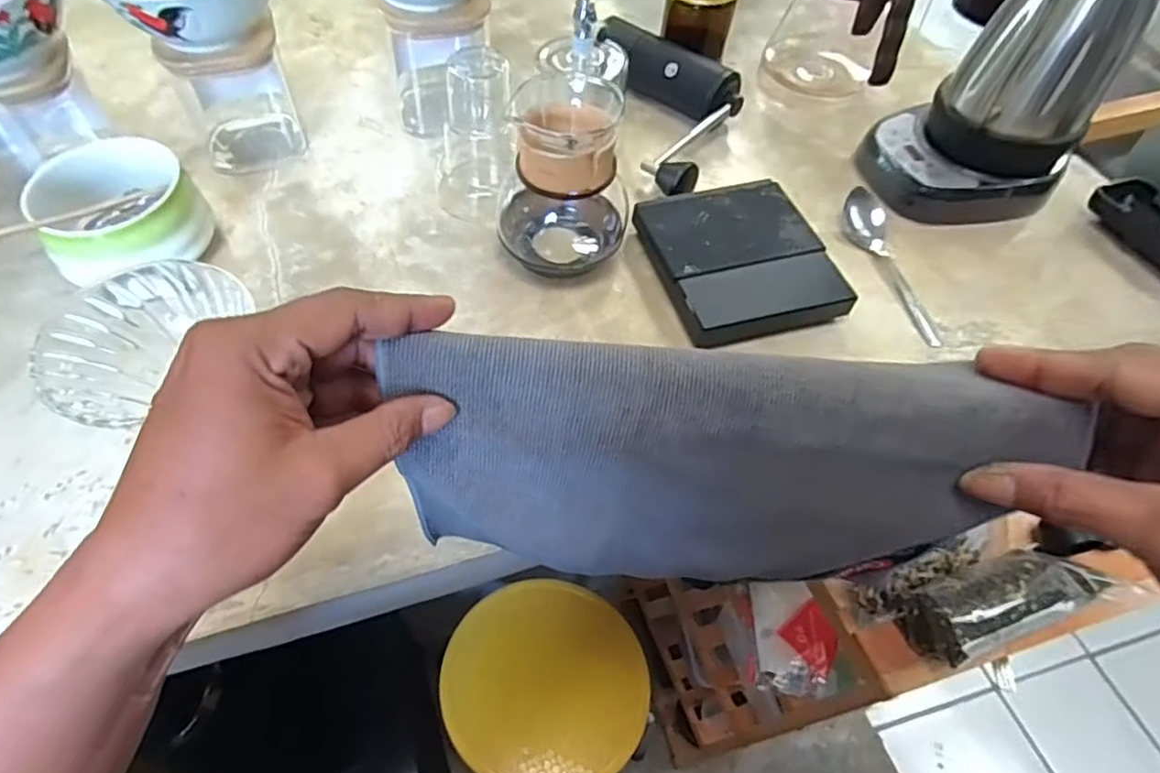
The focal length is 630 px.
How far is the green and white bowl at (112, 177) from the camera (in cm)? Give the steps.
Opposite edges: (25, 219), (191, 178)
True size ≈ 14.4 cm
Size in the image = √((191 − 25)² + (219 − 178)²) = 171 px
Depth = focal length × true size / size in the image = 630 × 14.4 / 171 = 53.1 cm
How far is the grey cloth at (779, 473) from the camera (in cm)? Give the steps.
Opposite edges: (380, 392), (1096, 437)
True size ≈ 34.7 cm
Size in the image = √((1096 − 380)² + (437 − 392)²) = 717 px
Depth = focal length × true size / size in the image = 630 × 34.7 / 717 = 30.5 cm
